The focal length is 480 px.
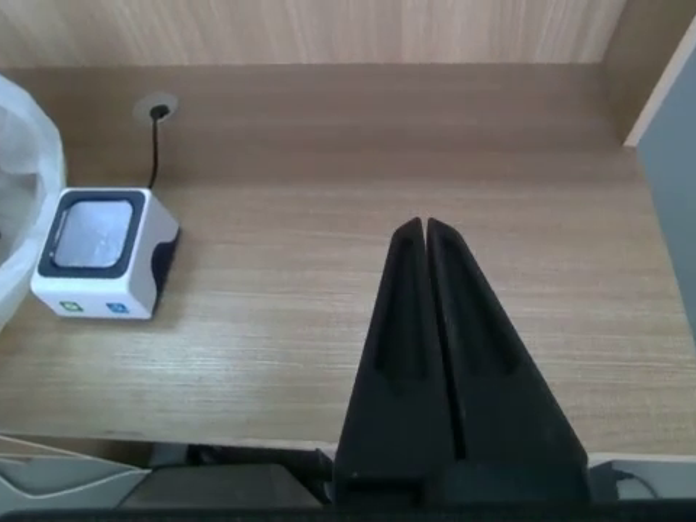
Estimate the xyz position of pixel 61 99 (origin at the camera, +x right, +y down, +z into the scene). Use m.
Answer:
(-0.332, -0.189, 0.574)

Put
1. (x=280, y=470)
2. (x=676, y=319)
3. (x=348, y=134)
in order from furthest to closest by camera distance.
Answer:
1. (x=280, y=470)
2. (x=348, y=134)
3. (x=676, y=319)

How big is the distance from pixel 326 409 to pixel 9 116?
0.427 m

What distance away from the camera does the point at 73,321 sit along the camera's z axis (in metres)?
0.423

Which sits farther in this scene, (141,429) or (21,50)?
(21,50)

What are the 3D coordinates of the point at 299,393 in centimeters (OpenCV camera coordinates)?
(-3.7, 10.3, 37.5)

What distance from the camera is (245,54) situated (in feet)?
1.850

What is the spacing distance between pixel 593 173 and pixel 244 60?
1.358ft

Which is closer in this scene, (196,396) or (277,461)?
(196,396)

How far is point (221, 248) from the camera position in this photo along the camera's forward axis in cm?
44.7

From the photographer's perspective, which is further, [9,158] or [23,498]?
[23,498]

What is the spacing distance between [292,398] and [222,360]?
67 mm

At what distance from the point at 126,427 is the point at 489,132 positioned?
428 millimetres

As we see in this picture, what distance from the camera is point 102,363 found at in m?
0.401

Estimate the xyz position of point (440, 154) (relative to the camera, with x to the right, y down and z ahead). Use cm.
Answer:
(9.5, -11.1, 48.5)

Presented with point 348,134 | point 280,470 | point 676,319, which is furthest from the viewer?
point 280,470

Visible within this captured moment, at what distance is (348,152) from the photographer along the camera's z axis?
1.626 ft

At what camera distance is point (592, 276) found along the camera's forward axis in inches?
15.76

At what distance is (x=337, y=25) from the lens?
52.0 cm

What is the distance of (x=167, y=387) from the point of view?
38.5cm

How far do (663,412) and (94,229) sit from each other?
0.474 m

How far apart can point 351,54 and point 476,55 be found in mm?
143

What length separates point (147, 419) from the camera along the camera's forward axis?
374 mm
